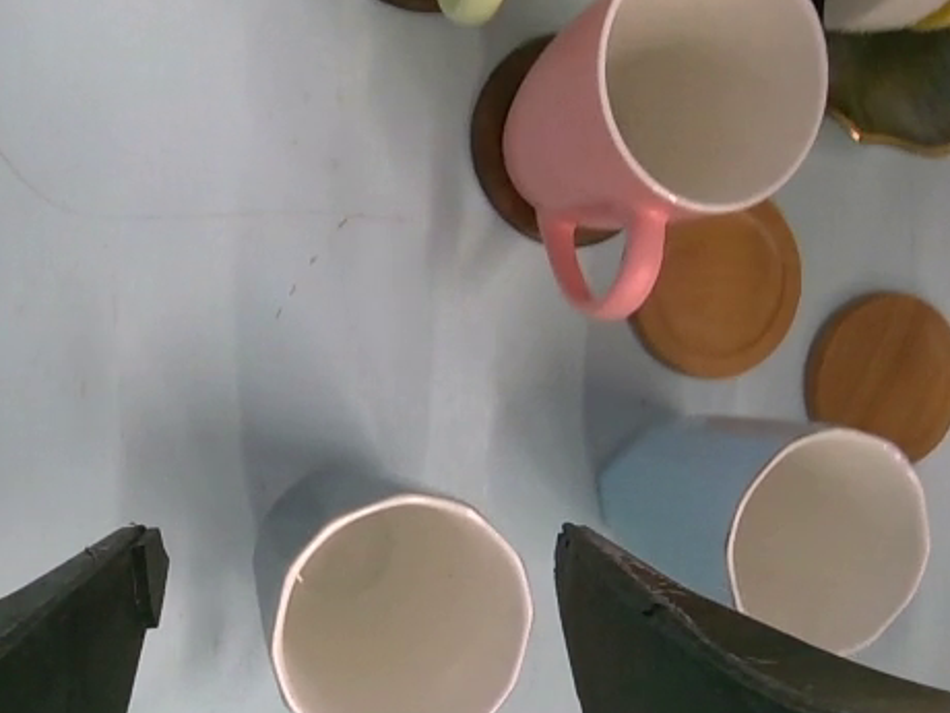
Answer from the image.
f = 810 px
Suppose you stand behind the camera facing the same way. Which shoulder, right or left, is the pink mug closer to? right
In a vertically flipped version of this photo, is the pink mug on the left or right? right
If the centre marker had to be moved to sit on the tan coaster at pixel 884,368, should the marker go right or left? right
